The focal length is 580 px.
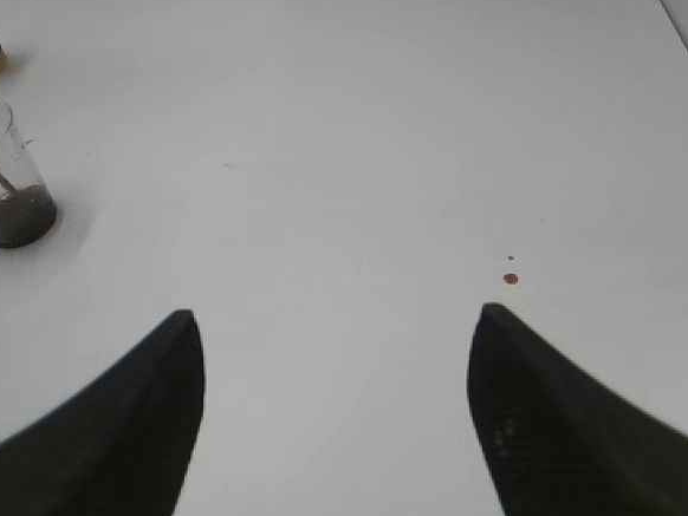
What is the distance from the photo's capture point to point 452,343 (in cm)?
36.4

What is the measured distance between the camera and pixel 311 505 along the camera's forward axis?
0.312 metres

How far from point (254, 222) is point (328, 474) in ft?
0.617

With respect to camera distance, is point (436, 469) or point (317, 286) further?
point (317, 286)

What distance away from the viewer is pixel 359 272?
399mm

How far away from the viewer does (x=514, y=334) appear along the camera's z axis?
0.106 meters

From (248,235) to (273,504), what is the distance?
0.605 ft

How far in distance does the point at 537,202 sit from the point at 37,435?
1.321 feet

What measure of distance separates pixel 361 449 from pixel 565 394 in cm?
25.7

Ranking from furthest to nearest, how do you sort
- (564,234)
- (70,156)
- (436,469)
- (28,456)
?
(70,156) → (564,234) → (436,469) → (28,456)

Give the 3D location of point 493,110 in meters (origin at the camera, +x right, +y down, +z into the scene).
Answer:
(0.127, -0.126, 0.490)

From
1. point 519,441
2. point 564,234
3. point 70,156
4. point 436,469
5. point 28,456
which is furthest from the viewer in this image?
point 70,156

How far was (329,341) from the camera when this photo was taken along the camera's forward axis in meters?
0.368

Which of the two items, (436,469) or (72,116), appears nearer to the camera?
(436,469)

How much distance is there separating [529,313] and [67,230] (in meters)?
0.331

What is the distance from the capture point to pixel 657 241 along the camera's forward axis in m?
0.404

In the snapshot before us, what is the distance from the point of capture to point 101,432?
0.246ft

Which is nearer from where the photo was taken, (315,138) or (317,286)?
(317,286)

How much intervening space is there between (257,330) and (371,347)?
75 millimetres

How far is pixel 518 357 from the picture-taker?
0.099 metres

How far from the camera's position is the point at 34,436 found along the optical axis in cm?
7.4

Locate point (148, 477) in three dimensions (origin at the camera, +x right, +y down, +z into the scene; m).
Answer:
(-0.029, 0.032, 0.087)

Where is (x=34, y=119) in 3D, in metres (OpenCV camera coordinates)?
(-0.268, -0.120, 0.504)
